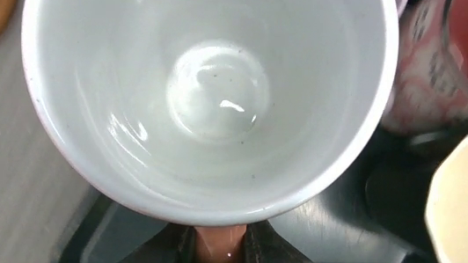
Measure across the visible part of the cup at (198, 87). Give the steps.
Real size ≈ 7.7 cm
Edge pixels: (28, 87), (390, 87)
Size in pixels = 390 - 28 = 362 px
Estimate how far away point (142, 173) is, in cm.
10.0
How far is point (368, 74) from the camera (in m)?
0.09
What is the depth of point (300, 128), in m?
0.12
